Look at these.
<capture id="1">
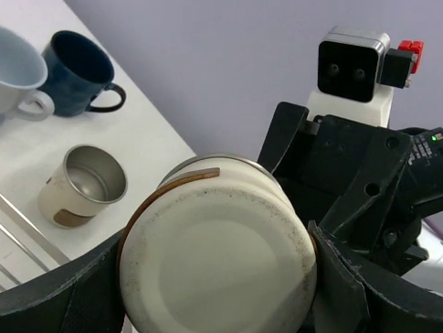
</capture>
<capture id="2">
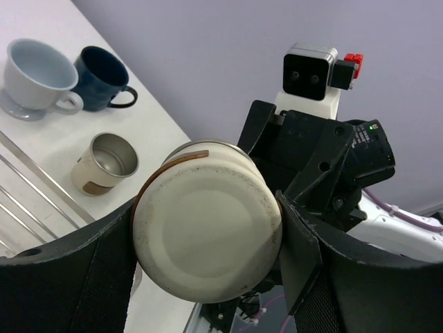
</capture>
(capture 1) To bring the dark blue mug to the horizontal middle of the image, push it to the right.
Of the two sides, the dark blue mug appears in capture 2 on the left.
